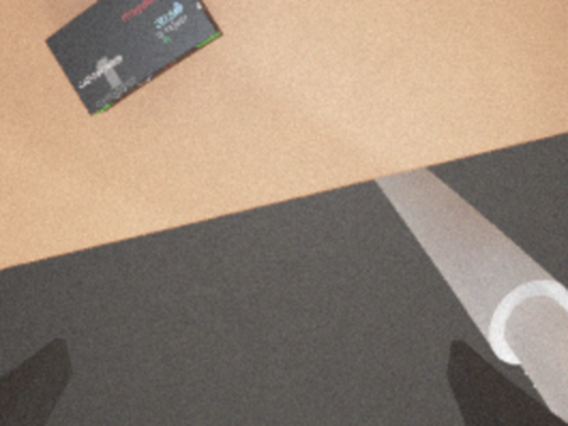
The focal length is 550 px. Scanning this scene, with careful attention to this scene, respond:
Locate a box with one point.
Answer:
(133, 35)

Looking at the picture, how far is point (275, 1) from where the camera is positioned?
0.414 metres

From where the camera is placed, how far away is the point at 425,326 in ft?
5.016

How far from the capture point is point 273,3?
414 millimetres

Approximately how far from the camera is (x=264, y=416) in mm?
1614

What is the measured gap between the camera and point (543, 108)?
43.8 centimetres

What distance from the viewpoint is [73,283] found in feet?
4.873

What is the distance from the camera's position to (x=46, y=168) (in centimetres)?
45.0
